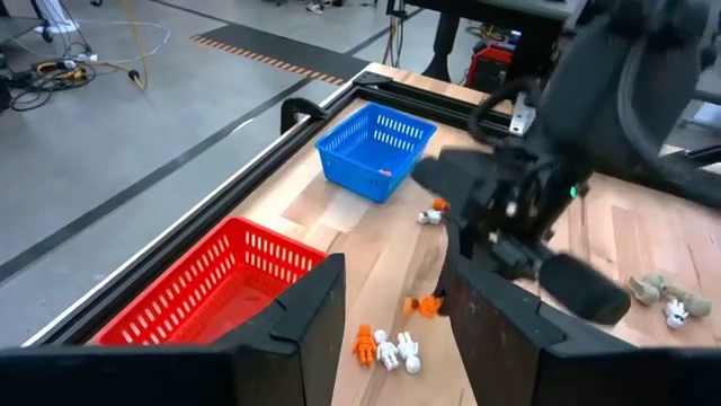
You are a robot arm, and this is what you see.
### If I want the jaws centered on the red basket @ (229, 276) vertically in the wrist view, how far up or down do I go? Use m.
Down by 0.134m.

### The red basket @ (229, 276) is to the right of the end effector, true?
No.

